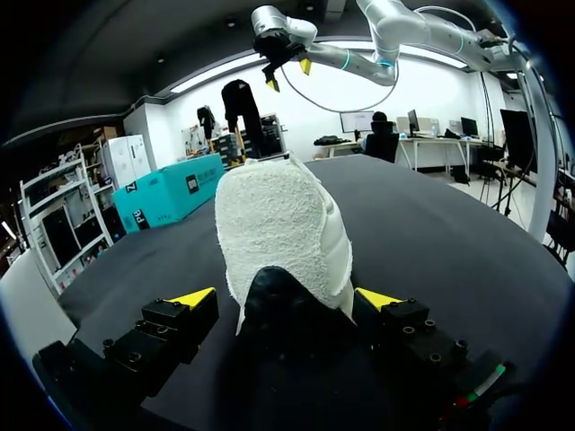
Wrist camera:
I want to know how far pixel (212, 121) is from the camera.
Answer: 2.38 m
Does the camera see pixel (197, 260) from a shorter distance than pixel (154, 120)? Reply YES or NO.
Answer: YES
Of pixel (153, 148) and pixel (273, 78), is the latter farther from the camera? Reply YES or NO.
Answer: NO
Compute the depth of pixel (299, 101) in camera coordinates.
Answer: 2.74 m
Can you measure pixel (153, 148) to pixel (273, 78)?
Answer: 3.48 m
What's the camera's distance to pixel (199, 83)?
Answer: 2.69 m
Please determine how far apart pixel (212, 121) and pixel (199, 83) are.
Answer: 1.36 m
